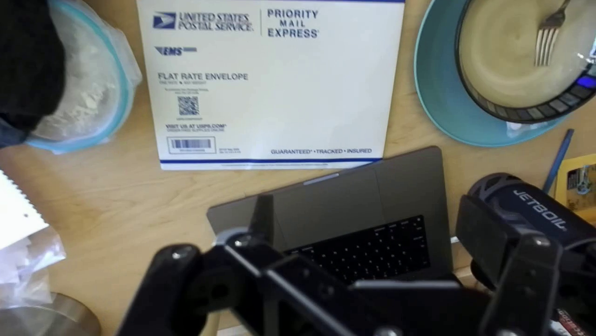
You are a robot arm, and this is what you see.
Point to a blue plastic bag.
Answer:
not in view
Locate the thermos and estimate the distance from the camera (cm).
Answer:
column 535, row 210, 42.5 centimetres
